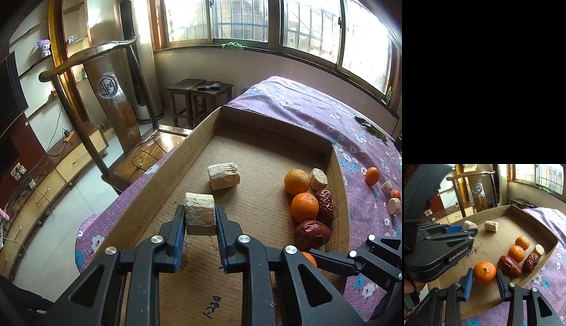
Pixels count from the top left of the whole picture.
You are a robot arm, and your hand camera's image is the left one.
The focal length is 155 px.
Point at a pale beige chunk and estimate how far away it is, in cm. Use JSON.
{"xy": [200, 213], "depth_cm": 10.4}
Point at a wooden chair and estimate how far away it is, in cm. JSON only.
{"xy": [112, 100], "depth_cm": 50.2}
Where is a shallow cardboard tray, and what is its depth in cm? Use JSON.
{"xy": [251, 115], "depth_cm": 22.6}
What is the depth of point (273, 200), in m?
0.161
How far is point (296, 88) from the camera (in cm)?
48.3
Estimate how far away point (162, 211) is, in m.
0.158
